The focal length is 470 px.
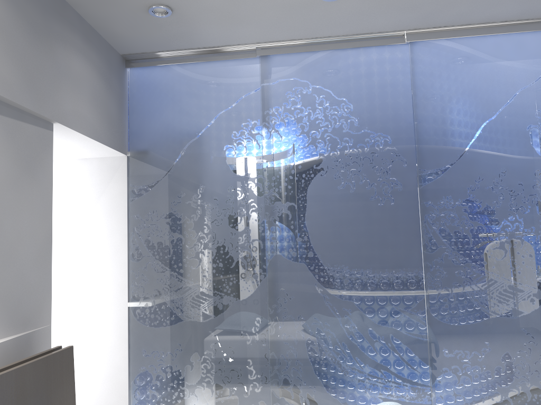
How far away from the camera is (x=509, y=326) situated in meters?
3.05

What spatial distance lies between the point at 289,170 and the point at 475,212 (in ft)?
4.24

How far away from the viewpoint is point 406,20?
313cm

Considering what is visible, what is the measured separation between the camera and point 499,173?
314 cm

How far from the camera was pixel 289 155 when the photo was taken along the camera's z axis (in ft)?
11.0

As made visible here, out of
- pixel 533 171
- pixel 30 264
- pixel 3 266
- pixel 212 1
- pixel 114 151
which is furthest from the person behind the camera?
pixel 114 151

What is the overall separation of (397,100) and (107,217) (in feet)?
7.52

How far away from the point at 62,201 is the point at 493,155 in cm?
314

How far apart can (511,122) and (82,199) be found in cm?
313

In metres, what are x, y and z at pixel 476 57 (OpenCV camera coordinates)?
(1.42, -1.00, 3.23)

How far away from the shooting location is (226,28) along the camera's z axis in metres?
3.15

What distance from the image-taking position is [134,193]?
3.50m

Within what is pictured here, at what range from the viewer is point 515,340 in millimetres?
3036

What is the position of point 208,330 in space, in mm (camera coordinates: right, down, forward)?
(-442, 913, 3337)

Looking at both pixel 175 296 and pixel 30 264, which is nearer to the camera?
pixel 30 264

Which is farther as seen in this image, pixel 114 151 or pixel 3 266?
pixel 114 151

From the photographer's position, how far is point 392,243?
3.21 m

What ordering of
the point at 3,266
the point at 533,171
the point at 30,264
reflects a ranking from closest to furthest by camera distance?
the point at 3,266 → the point at 30,264 → the point at 533,171

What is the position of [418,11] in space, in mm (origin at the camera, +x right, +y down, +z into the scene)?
(951, -1230, 3018)

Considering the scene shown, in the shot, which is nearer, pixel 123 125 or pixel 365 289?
pixel 365 289

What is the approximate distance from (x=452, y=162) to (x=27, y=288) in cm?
268

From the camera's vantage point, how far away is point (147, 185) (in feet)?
11.5

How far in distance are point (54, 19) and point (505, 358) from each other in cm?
343
